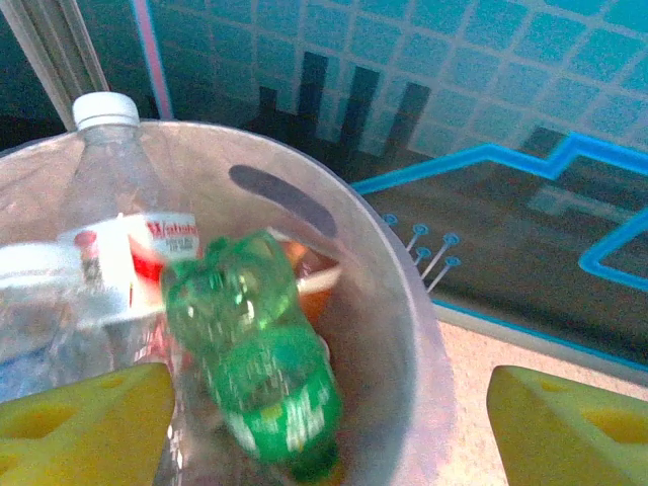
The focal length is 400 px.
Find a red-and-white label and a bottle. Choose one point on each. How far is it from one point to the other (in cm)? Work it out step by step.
Red-and-white label: pixel (127, 250), depth ≈ 18.6 cm
Bottle: pixel (235, 313), depth ≈ 17.9 cm
Gap across the image ≈ 6.0 cm
Depth gap = 18.6 − 17.9 = 0.7 cm
Straight-line distance = √(gap across the image² + depth gap²) = √(6.0² + 0.7²) = 6.0 cm
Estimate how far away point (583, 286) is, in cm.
45.3
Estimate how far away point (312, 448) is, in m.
0.19
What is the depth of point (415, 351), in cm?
18.6
